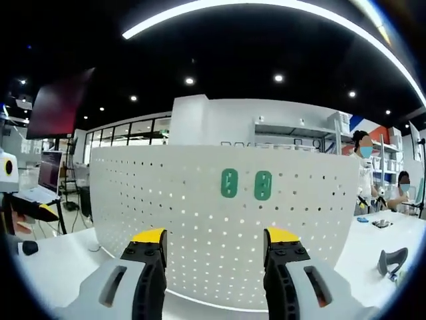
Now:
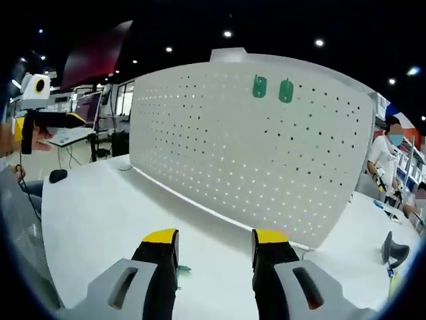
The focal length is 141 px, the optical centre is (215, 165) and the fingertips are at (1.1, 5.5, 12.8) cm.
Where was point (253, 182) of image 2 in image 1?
[237, 260]
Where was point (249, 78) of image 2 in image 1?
[215, 173]
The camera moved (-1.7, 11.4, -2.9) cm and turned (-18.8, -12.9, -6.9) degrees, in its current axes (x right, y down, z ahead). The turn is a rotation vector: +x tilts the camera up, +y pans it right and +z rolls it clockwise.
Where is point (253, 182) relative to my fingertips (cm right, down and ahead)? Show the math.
In image 1: (237, 260)
Lens distortion: too large to triangulate
Estimated depth ≈ 28.1 cm
Right of the camera ≈ 8.0 cm
Down from the camera ≈ 3.6 cm
Offset = (right, down, depth) - fingertips = (8.0, 3.6, 28.1) - (1.1, 5.5, 12.8) = (6.9, -1.9, 15.3) cm
Between the fingers? no
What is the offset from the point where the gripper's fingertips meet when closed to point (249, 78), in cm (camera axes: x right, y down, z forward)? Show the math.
In image 1: (215, 173)
Lens distortion: too large to triangulate
Estimated depth ≈ 23.5 cm
Right of the camera ≈ 6.7 cm
Down from the camera ≈ -17.1 cm
Offset = (right, down, depth) - fingertips = (6.7, -17.1, 23.5) - (1.1, 5.5, 12.8) = (5.6, -22.6, 10.7) cm
Between the fingers? no
